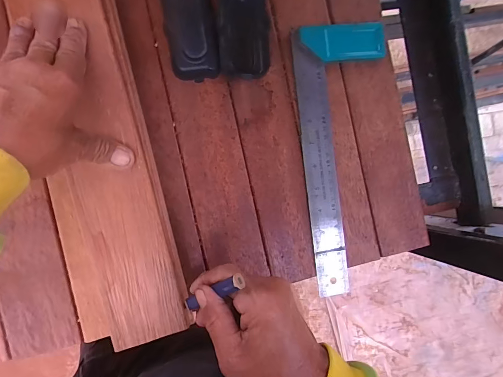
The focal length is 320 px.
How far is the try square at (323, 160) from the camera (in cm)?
36.3
